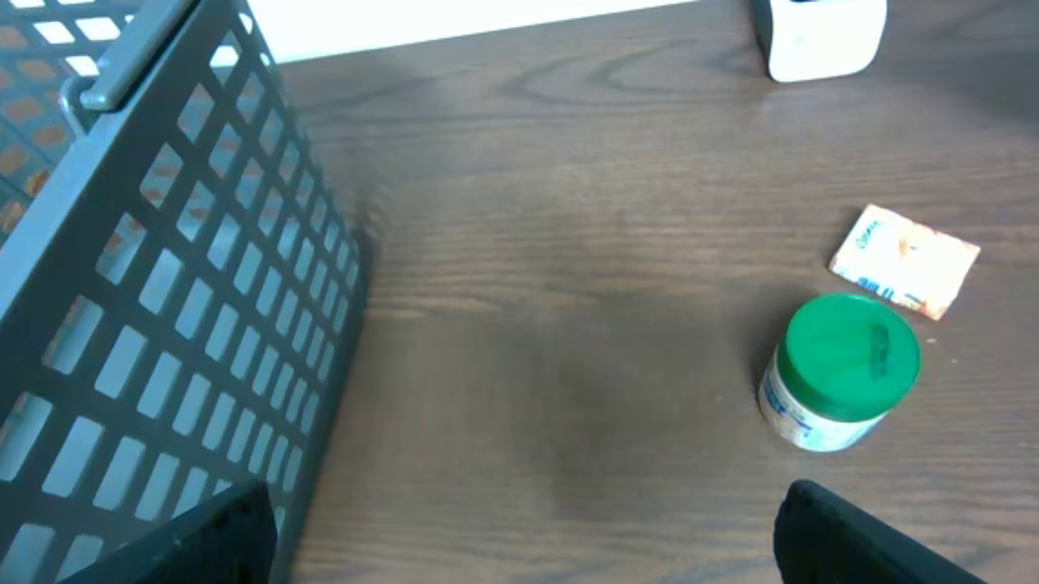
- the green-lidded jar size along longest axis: 9.8 centimeters
